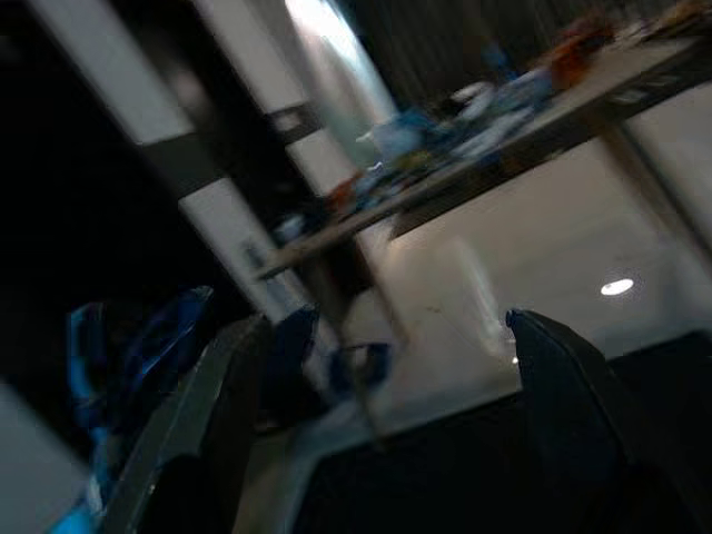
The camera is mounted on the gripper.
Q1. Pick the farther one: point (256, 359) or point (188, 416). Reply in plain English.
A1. Between point (256, 359) and point (188, 416), the one lying at greater depth is point (256, 359).

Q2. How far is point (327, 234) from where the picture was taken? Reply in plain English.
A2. In this image, the depth of point (327, 234) is roughly 126.3 centimetres.

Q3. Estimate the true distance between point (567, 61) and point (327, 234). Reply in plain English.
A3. Taking depth into account, point (567, 61) and point (327, 234) are 81.9 centimetres apart.

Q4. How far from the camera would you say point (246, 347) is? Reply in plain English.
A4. From the look of it, point (246, 347) is 9.3 centimetres from the camera.

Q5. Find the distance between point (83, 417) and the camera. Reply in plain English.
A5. The z-distance from the camera to point (83, 417) is 21.0 centimetres.

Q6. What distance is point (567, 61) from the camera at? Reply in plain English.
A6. The distance between the lens and point (567, 61) is 125.0 centimetres.

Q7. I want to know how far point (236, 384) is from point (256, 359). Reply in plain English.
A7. The segment joining point (236, 384) and point (256, 359) has a length of 1.2 centimetres.

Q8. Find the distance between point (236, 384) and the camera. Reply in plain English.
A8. The range from the camera to point (236, 384) is 8.5 centimetres.

